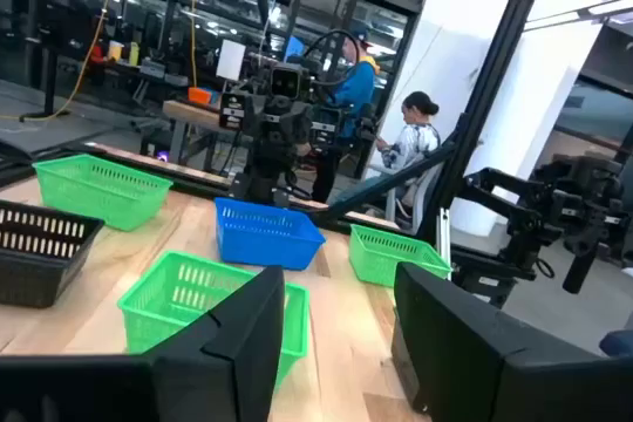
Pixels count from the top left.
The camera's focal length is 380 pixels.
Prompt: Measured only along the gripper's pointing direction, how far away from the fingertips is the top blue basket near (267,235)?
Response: 0.39 metres

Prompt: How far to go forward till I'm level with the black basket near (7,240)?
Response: 0.26 metres

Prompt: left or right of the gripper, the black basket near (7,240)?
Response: left

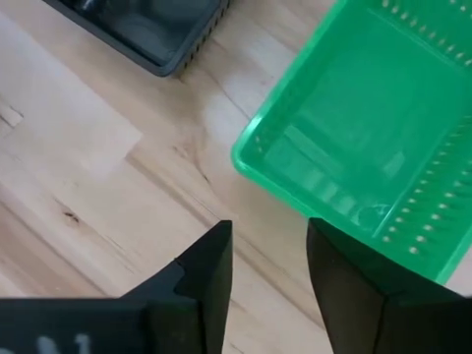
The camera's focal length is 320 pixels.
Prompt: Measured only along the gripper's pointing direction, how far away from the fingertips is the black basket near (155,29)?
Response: 0.16 metres

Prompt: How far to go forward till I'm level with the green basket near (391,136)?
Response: 0.12 metres

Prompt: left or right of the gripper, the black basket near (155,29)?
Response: left

